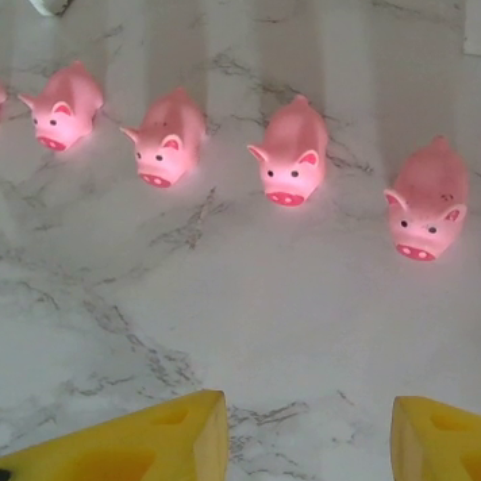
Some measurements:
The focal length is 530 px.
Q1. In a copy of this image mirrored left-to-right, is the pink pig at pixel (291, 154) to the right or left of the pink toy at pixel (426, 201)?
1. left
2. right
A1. 2. right

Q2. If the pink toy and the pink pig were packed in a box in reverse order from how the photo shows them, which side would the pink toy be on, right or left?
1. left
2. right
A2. 1. left

